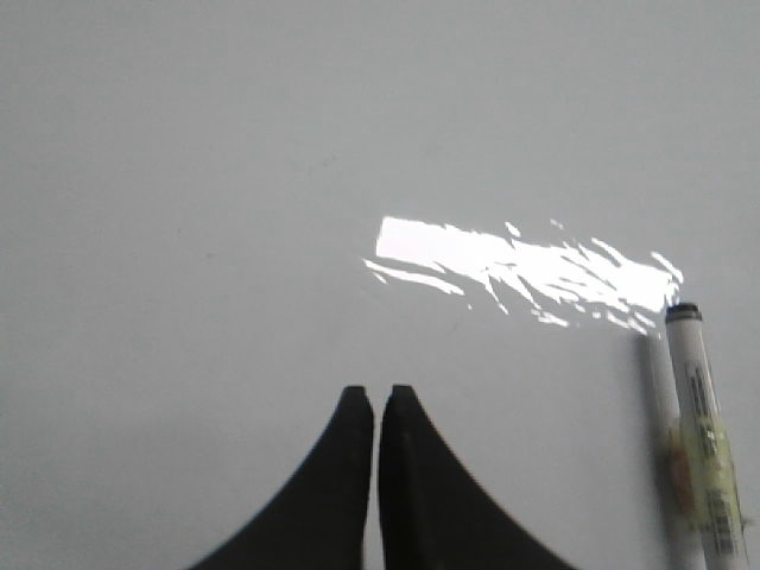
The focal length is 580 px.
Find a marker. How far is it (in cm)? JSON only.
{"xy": [703, 430], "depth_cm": 24.5}
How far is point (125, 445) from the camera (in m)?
0.225
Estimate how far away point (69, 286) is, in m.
0.246
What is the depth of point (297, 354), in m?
0.251
